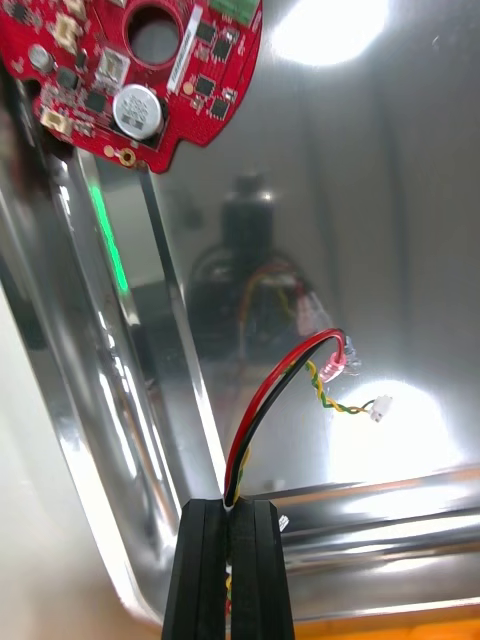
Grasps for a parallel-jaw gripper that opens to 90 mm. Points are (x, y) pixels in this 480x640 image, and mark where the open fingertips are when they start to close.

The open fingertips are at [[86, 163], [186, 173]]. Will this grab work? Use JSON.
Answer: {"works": false, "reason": "slips"}

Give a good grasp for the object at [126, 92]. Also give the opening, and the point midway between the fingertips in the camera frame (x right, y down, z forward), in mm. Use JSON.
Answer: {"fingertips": [[103, 153], [180, 79]], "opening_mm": 38, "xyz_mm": [-32, -73, 141]}

